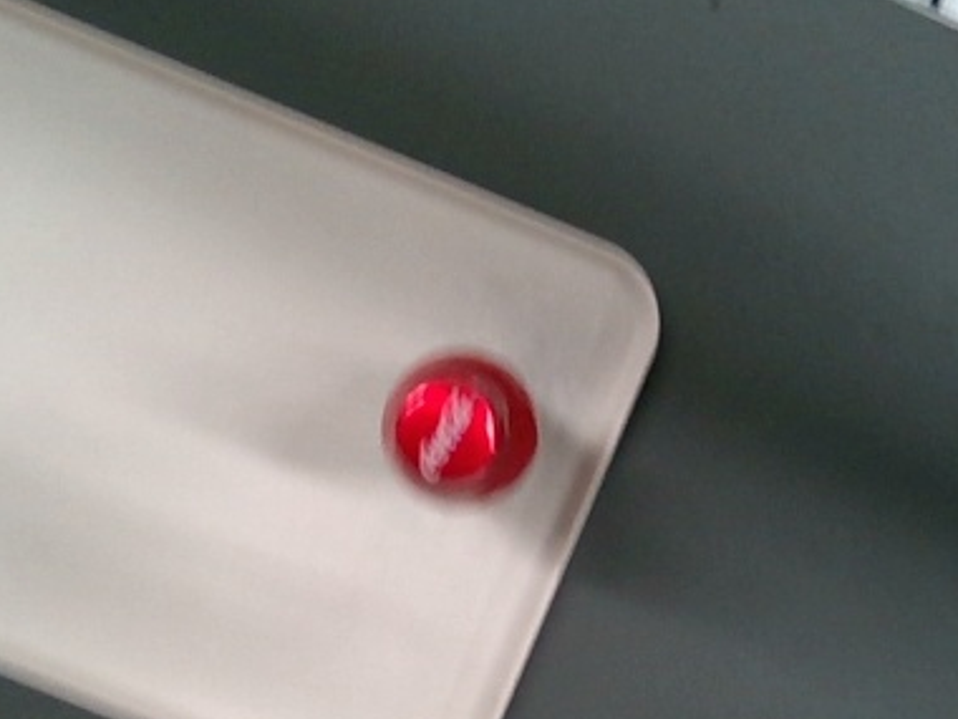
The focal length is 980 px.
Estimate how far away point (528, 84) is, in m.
0.416
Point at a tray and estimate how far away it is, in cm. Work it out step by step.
Location: (49, 372)
Edges: (32, 684), (266, 101)
Apparent span = √((266 - 32)² + (684 - 101)²) = 628 px
Actual span ≈ 27.6 cm
Depth = focal length · actual span / apparent span = 980 · 27.6 / 628 = 43.1 cm
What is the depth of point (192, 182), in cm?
41.6
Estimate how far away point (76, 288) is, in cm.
41.9
